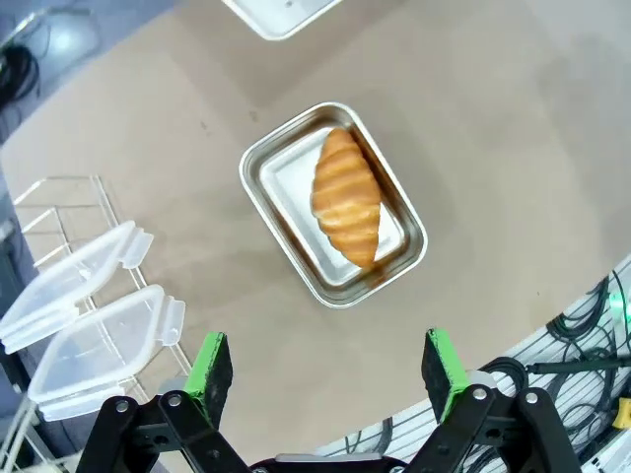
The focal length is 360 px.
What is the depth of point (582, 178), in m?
0.389
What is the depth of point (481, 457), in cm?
57.3
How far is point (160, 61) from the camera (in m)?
0.371
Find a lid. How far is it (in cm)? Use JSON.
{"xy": [105, 347], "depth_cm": 40.3}
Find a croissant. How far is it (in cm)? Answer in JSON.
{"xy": [347, 194], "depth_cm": 34.7}
